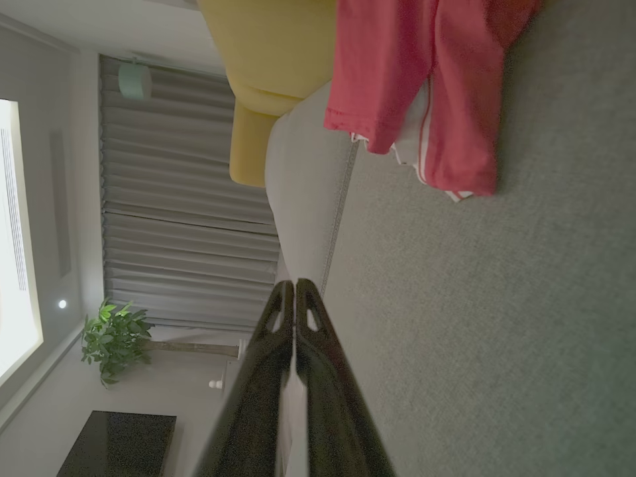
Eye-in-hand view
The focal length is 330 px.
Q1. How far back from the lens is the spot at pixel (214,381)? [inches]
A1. 122.0 inches

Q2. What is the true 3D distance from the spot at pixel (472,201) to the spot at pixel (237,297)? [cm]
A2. 408.8 centimeters

